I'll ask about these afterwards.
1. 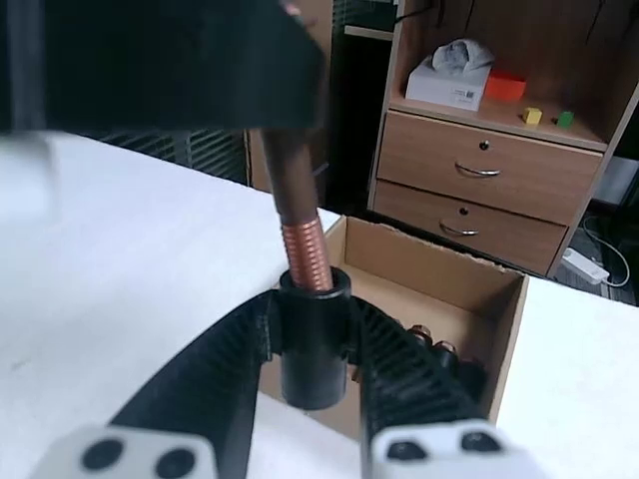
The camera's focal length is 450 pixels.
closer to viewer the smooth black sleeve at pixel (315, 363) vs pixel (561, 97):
The smooth black sleeve at pixel (315, 363).
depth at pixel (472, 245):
1256 mm.
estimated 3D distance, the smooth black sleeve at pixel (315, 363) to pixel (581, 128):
1164 mm.
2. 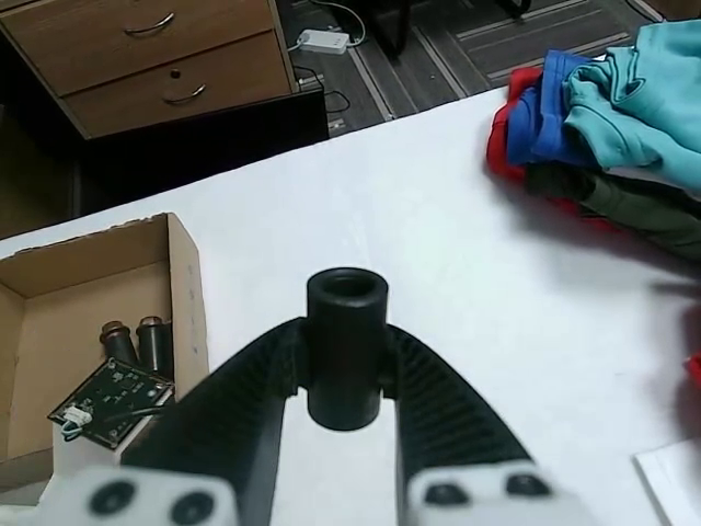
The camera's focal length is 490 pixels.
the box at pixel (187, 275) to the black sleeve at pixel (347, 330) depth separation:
236 mm.
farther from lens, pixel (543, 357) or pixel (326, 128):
Pixel (326, 128).
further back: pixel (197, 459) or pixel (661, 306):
Pixel (661, 306).
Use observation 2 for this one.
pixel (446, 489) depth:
77 mm.
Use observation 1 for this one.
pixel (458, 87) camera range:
1116 mm.
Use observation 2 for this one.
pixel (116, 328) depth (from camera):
358 mm.
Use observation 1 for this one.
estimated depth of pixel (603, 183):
1853 mm.
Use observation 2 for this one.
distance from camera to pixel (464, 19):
1692 mm.
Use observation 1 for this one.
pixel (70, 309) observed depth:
343 mm.
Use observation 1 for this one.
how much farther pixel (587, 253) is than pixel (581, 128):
620 mm.
